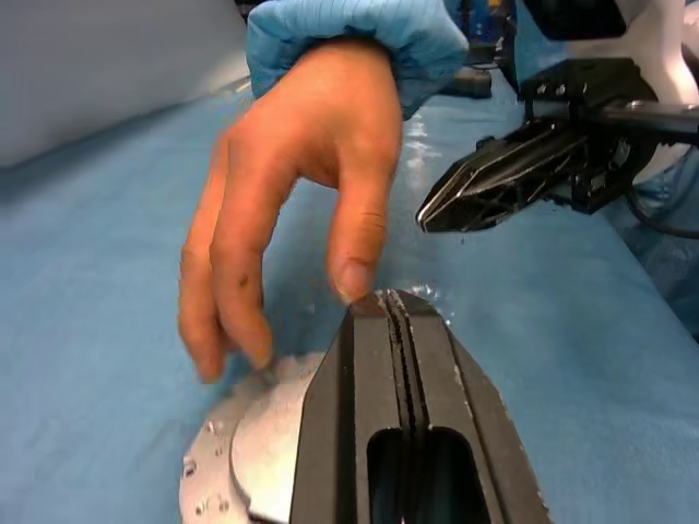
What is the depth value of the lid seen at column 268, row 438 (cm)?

Roughly 17.5cm

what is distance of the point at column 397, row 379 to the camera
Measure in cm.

Roughly 7.0cm

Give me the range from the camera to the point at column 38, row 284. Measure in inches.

Roughly 12.6in

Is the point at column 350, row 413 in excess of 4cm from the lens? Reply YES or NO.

YES

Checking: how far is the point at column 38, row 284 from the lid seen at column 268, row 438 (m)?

Roughly 0.254m

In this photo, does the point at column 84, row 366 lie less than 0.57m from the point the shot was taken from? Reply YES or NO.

YES

